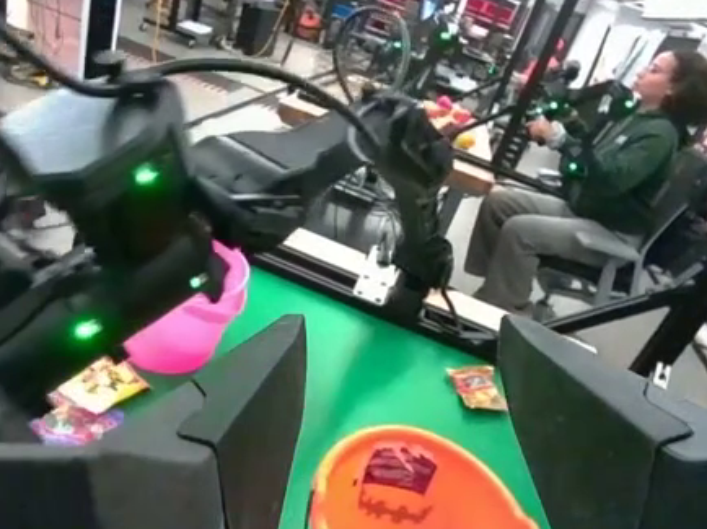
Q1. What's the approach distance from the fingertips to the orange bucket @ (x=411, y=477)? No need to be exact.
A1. Close to 0.26 meters.

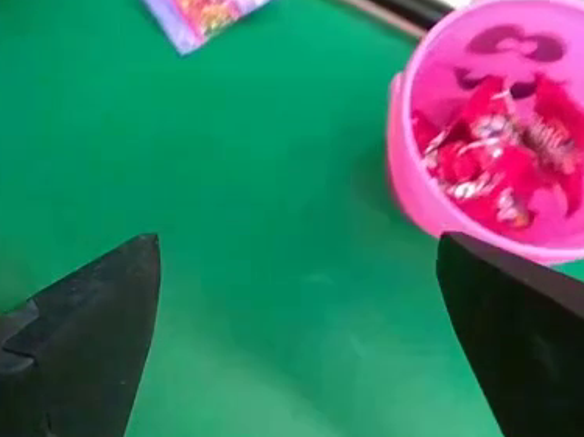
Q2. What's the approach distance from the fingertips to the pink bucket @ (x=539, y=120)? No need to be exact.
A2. Close to 0.22 meters.

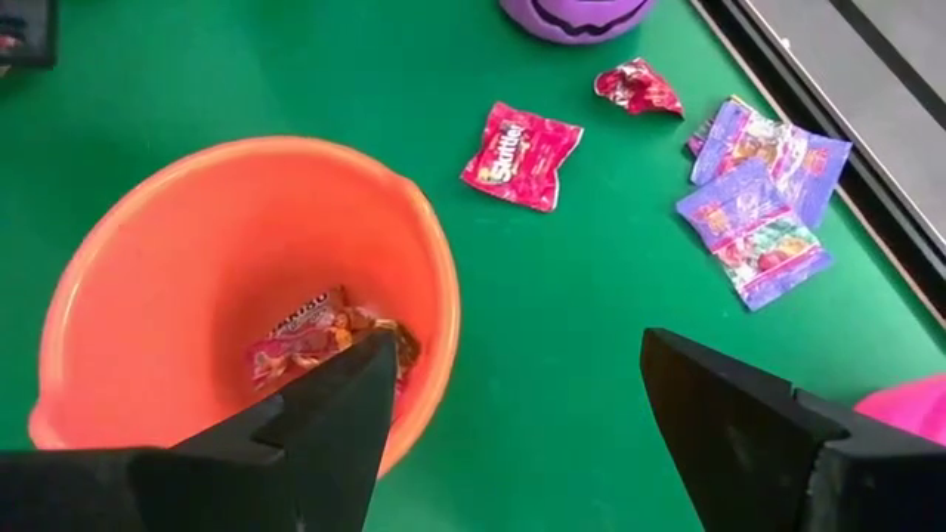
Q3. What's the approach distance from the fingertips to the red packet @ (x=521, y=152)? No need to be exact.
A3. Close to 0.28 meters.

